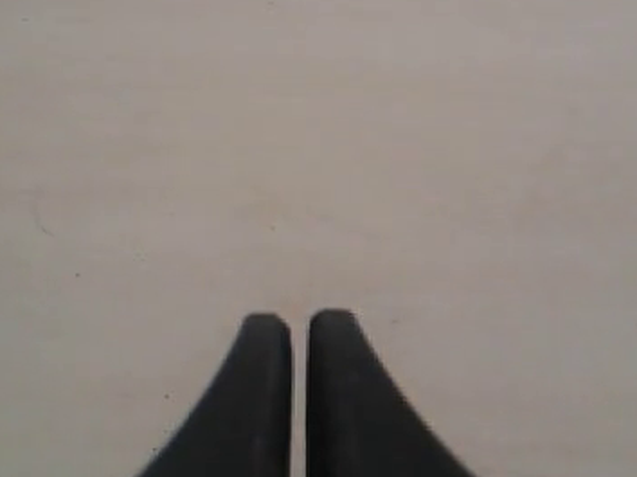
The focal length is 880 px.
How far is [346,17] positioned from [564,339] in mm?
251

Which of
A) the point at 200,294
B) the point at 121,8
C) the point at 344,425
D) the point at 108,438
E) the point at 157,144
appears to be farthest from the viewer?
the point at 121,8

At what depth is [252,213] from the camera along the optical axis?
1.254ft

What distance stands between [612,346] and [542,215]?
7.2 centimetres

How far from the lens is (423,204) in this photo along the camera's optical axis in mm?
389

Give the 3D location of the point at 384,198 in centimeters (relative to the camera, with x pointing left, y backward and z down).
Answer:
(-2.9, -39.1, -1.7)

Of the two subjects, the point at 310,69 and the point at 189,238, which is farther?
the point at 310,69

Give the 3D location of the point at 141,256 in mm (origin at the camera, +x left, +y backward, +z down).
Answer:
(72, -361, 7)

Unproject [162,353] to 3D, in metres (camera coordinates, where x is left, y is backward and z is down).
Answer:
(0.056, -0.324, 0.041)

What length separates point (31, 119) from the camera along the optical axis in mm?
429

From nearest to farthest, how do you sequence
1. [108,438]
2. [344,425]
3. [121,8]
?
1. [344,425]
2. [108,438]
3. [121,8]

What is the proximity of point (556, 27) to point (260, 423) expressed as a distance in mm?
460

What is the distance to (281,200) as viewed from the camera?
389 millimetres

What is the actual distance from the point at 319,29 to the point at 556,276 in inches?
8.47

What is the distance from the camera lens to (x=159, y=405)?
30.8 cm

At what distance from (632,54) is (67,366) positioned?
33.9 cm

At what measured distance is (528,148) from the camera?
41.9cm

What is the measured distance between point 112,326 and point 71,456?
0.177 ft

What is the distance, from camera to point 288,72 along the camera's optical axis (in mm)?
465

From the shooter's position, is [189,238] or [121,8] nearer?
[189,238]

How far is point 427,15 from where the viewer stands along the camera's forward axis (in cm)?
51.2

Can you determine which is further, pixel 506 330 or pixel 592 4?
pixel 592 4

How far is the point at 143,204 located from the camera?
1.259ft
